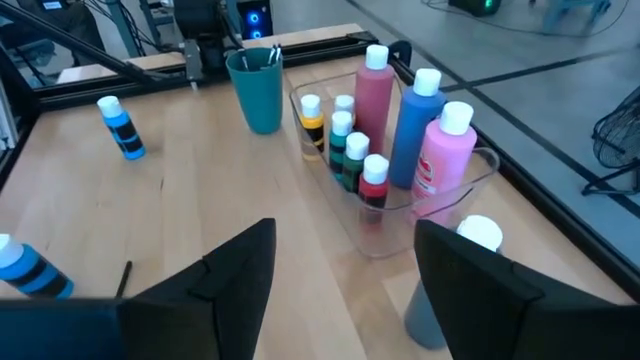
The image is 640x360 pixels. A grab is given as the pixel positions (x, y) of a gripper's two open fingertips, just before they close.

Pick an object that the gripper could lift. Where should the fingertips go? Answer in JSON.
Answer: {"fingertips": [[97, 125], [134, 112]]}

